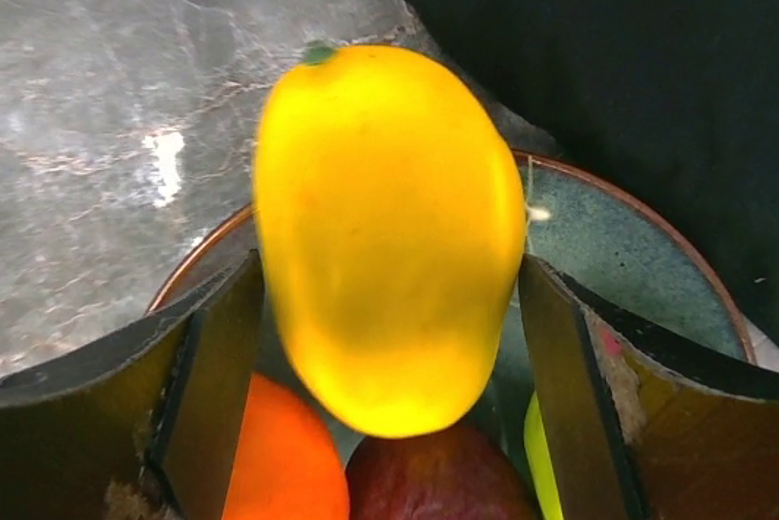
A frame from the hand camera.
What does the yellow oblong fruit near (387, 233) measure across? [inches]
Roughly 2.5 in.
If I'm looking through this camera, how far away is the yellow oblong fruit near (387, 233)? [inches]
Close to 4.9 in.
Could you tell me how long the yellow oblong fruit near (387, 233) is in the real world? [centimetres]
I'd say 9.7 cm.
